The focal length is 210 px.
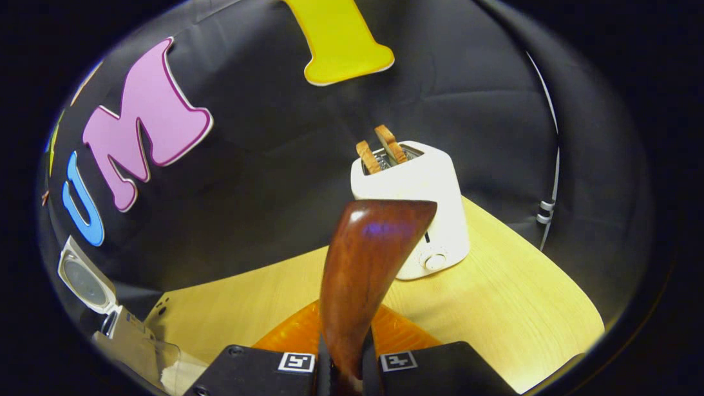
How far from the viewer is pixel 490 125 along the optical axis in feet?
1.032

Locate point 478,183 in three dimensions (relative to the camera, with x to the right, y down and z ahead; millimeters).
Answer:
(272, -40, 383)

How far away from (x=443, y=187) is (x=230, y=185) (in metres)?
0.333

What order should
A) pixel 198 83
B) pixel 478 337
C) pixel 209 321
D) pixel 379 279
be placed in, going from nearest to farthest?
pixel 379 279, pixel 478 337, pixel 198 83, pixel 209 321

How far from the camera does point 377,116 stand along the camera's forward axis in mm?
331

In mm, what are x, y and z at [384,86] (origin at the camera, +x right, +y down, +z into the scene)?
(58, -215, 302)

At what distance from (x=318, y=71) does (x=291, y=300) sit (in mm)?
431

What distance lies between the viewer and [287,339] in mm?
73

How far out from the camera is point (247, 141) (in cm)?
28.9

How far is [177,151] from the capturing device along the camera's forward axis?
243 millimetres

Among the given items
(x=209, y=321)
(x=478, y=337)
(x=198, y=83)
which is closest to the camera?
(x=478, y=337)

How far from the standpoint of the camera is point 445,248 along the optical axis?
223 mm

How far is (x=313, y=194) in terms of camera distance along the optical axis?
1.238ft

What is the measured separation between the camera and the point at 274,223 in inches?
15.41

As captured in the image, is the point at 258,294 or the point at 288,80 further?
the point at 258,294

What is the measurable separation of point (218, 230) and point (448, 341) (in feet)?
1.494

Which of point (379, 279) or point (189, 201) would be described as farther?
point (189, 201)

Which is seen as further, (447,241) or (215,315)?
(215,315)

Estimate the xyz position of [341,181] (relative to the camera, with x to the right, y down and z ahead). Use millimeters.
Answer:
(-19, -35, 377)

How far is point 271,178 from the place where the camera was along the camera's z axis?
338 millimetres

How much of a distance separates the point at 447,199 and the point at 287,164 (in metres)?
0.256

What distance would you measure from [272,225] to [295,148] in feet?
0.612

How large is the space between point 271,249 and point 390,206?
1.420 feet
